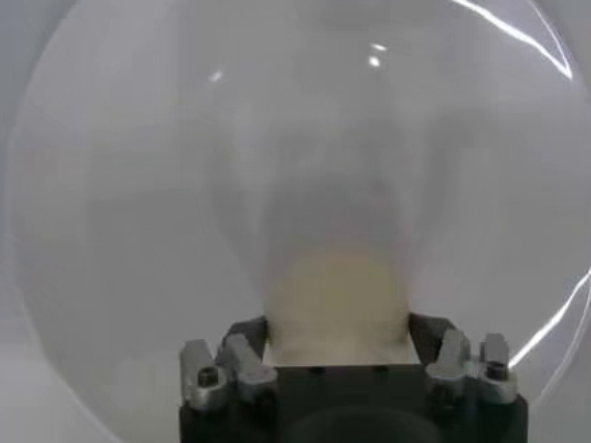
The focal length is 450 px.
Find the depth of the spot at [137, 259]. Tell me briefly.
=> The camera sees the spot at [137, 259] at a depth of 24.9 centimeters.
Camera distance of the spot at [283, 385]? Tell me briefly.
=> Looking through the camera, the spot at [283, 385] is about 15.8 centimeters away.
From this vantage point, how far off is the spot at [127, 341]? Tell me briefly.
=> The spot at [127, 341] lies at roughly 24.4 centimeters from the camera.
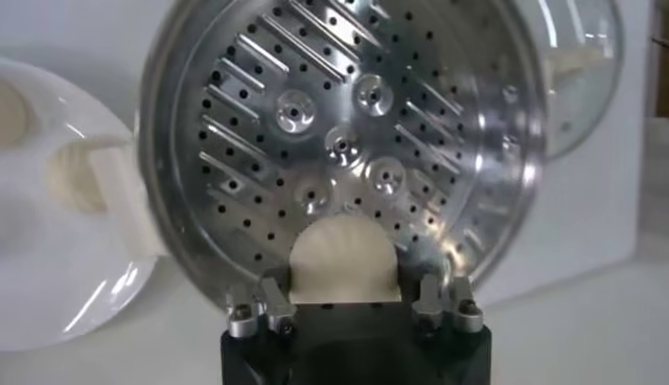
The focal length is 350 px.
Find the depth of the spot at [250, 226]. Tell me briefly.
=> The camera sees the spot at [250, 226] at a depth of 30.2 centimeters.
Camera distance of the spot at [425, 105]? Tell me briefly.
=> Looking through the camera, the spot at [425, 105] is about 31.7 centimeters away.
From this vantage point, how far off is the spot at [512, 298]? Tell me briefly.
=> The spot at [512, 298] lies at roughly 58.5 centimeters from the camera.
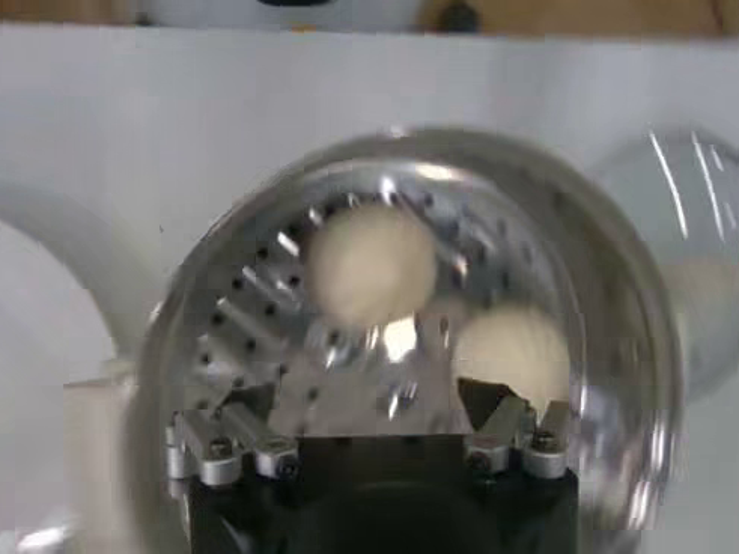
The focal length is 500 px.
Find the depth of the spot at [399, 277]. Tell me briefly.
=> The camera sees the spot at [399, 277] at a depth of 26.4 centimeters.
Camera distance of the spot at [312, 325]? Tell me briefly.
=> Looking through the camera, the spot at [312, 325] is about 30.1 centimeters away.
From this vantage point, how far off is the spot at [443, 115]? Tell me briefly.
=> The spot at [443, 115] lies at roughly 46.0 centimeters from the camera.
